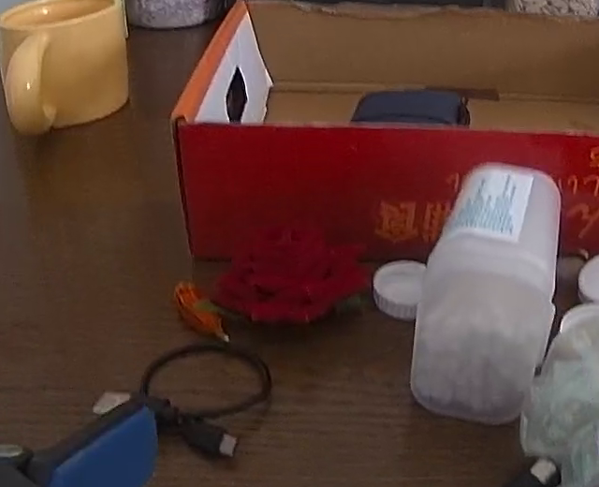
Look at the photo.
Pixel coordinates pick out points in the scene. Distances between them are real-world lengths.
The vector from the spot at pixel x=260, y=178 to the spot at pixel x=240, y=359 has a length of 7.7cm.
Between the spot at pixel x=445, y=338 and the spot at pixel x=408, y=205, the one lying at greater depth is the spot at pixel x=408, y=205.
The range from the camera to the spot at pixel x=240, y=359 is 27.0cm.
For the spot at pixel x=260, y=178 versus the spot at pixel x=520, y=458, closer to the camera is the spot at pixel x=520, y=458.
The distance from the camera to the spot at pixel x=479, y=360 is 22.0cm.
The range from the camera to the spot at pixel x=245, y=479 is 22.1cm.
